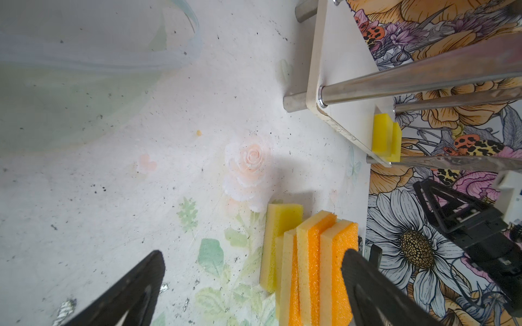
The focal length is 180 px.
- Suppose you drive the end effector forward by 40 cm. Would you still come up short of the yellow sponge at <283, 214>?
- no
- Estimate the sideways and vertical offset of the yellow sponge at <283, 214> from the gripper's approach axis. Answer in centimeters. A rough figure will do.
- 4 cm right, 11 cm down
